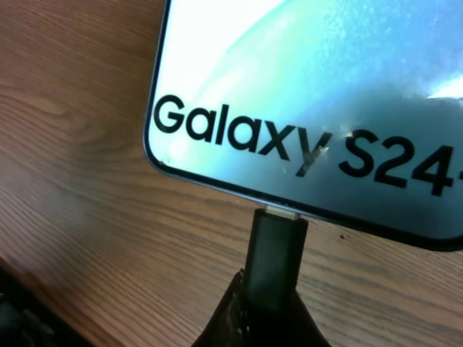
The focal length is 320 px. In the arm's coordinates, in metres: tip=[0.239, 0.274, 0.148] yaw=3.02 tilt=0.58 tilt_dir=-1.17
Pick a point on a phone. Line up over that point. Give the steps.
Phone: pixel (340, 107)
Where the gripper would land: (333, 232)
Gap right in the picture ≈ 0.025 m
Gap up in the picture ≈ 0.045 m
Picture right, in the arm's axes = (cos(yaw), sin(yaw)) = (cos(3.02), sin(3.02)) = (-0.993, 0.121)
Picture up, in the arm's axes = (-sin(yaw), cos(yaw)) = (-0.121, -0.993)
Move = gap right × picture right + gap up × picture up = 0.025 × (-0.993, 0.121) + 0.045 × (-0.121, -0.993) = (-0.030, -0.042) m
New position = tip + move = (0.239, 0.274) + (-0.030, -0.042) = (0.209, 0.232) m
Length of the move = √((-0.030)² + (-0.042)²) = 0.052 m
Lined up to begin with (within 0.02 m)? 0.052 ≥ 0.02, so no
